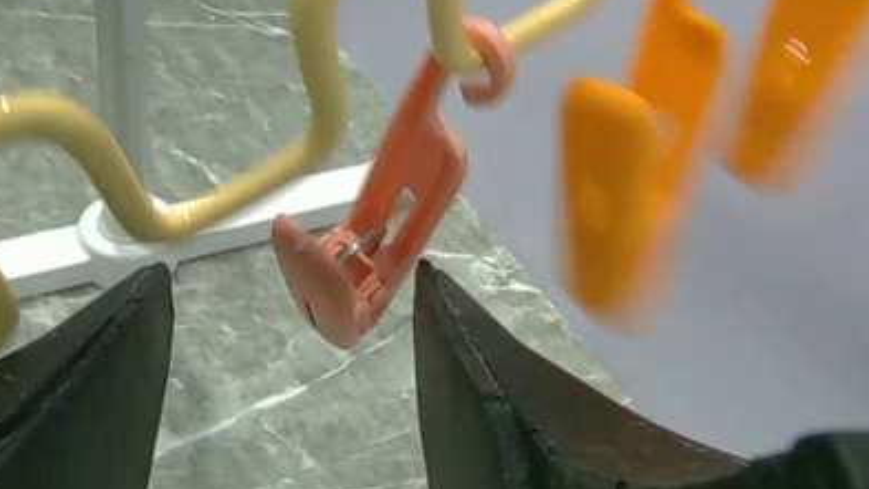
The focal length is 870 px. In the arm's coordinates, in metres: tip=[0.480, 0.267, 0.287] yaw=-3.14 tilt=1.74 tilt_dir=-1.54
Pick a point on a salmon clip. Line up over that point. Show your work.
Salmon clip: at (370, 237)
Going straight down, the gripper lands: below the picture
Error right in the picture: about 0.013 m
Error up in the picture: about 0.009 m
Picture right, in the arm's axes = (cos(yaw), sin(yaw)) = (cos(-3.14), sin(-3.14)) = (-1.000, -0.002)
Picture up, in the arm's axes = (-sin(yaw), cos(yaw)) = (0.002, -1.000)
Move = error right * picture right + error up * picture up = 0.013 * (-1.000, -0.002) + 0.009 * (0.002, -1.000) = (-0.013, -0.009) m
Target = tip + move = (0.480, 0.267) + (-0.013, -0.009) = (0.467, 0.258) m
Length of the move = sqrt((-0.013)^2 + (-0.009)^2) = 0.016 m
Already lined up (within 0.02 m)? 0.016 < 0.02, so yes
